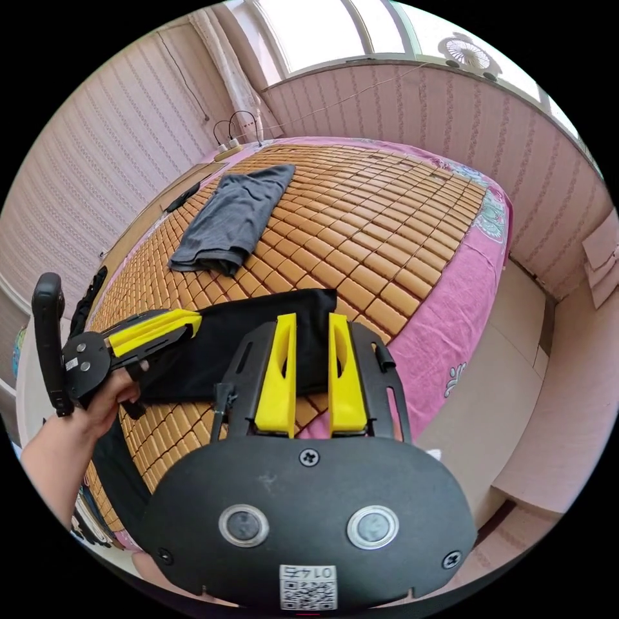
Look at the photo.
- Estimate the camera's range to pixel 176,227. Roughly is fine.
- I'd estimate 45 cm.
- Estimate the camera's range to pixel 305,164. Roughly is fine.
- I'd estimate 40 cm.
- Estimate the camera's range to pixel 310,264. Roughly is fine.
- I'd estimate 23 cm.
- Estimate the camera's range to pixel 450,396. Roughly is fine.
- I'd estimate 16 cm.
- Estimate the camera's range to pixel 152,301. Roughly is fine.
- I'd estimate 32 cm.
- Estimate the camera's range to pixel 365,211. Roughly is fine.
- I'd estimate 25 cm.
